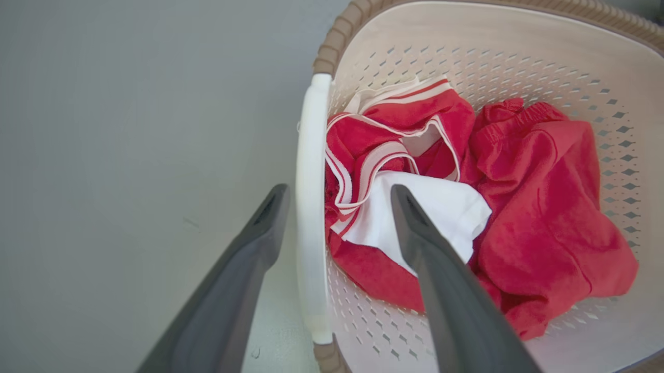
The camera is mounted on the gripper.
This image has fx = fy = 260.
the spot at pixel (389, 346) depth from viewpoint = 15.9 centimeters
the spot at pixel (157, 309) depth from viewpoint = 23.2 centimeters
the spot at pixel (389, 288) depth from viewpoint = 19.0 centimeters
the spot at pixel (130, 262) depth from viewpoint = 23.4 centimeters
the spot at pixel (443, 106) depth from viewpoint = 17.8 centimeters
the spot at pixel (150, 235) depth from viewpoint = 23.8 centimeters
